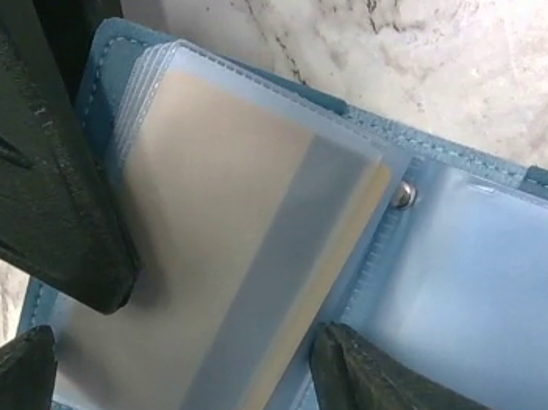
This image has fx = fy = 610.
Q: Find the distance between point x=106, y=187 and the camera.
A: About 13 centimetres
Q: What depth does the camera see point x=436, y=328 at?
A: About 14 centimetres
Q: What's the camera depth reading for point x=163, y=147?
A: About 13 centimetres
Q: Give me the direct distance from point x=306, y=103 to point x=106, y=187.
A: About 5 centimetres
